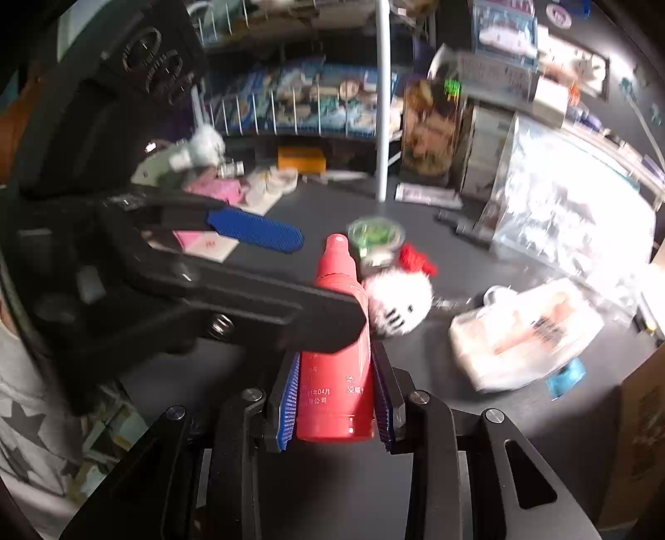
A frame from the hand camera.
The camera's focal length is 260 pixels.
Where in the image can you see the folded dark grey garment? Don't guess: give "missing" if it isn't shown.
missing
Need to know the nearer one: the white plush toy at (398, 303) or the point at (499, 248). Don't guess: give "missing" if it isn't shown.
Pretty sure it's the white plush toy at (398, 303).
Where in the image do you see the red bottle, and how far from the camera (in centimeters)? Don't guess: give "missing" if it isn't shown.
(338, 366), 9.4 centimeters
